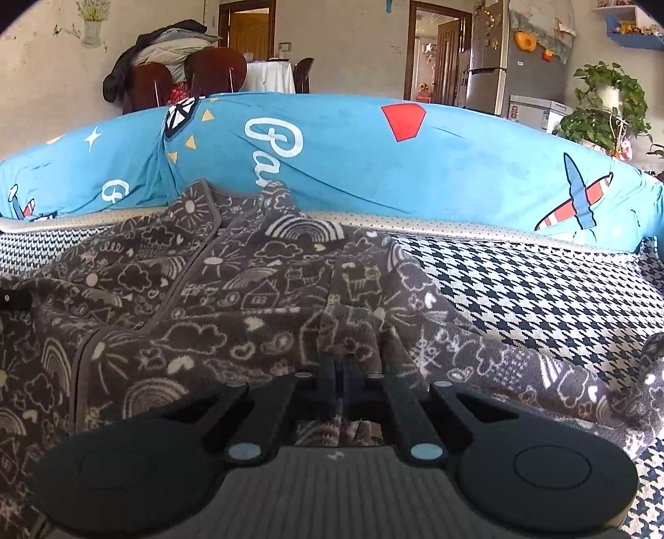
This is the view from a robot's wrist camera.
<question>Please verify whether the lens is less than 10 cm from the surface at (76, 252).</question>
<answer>No</answer>
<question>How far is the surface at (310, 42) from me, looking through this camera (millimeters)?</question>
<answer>It's roughly 3080 mm from the lens.</answer>
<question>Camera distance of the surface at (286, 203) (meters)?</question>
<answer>It's 0.338 m away.</answer>
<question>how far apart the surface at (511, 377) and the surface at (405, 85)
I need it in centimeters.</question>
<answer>Around 428.3 cm.</answer>
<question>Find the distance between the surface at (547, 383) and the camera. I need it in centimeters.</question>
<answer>Maybe 18.3 cm.</answer>
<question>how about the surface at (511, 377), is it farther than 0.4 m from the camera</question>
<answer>No</answer>
